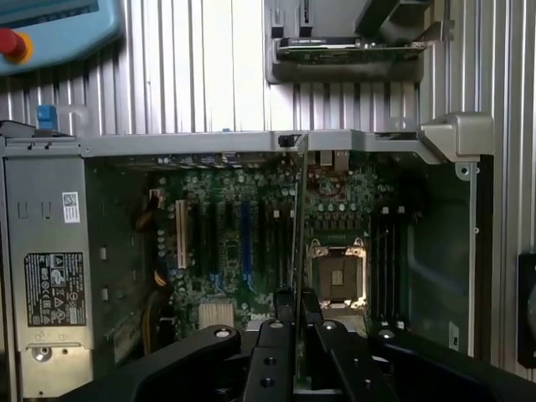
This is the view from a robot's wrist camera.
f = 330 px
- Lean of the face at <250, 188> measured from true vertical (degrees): 89 deg
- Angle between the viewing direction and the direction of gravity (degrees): 2 deg
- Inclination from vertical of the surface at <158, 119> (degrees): 90 deg
